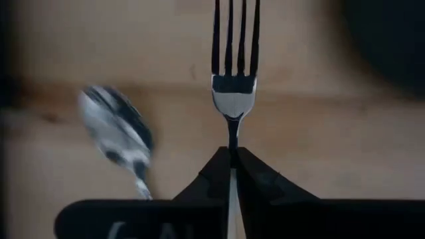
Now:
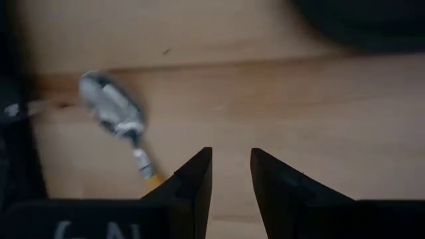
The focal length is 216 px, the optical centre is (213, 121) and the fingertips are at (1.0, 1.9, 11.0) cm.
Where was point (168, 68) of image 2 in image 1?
[191, 89]
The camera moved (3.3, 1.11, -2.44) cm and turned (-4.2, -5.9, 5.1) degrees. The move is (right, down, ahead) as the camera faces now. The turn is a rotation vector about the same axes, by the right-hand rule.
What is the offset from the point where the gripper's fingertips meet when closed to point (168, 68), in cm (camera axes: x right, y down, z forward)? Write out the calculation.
Match in image 1: (191, 89)
Lens distortion: small
Corrected for the turn = (191, 89) rotated by (4.2, 5.9, -5.1) degrees = (210, 74)
Parallax in x = 210 − 168 = 42 px
Pixels from centre = 210 − 213 = -3 px
Depth = (focal length × move right − pixels from centre × move ahead) ÷ parallax = (216 × 3.3 − (-3) × (-2.44)) ÷ 42 = (712.8 − 7.32) ÷ 42 = 705.48 ÷ 42 = 16.8 cm
Right of the camera = (x − centre x) × depth ÷ focal length = (168 − 213) × 16.8 ÷ 216 = -3.5 cm
Down from the camera = (y − centre y) × depth ÷ focal length = (68 − 121) × 16.8 ÷ 216 = -4.1 cm
From the fingertips = (right, down, depth) − fingertips = (-3.5, -4.1, 16.8) − (1.0, 1.9, 11.0) = (-4.5, -6.0, 5.8) cm
Between the fingers? no
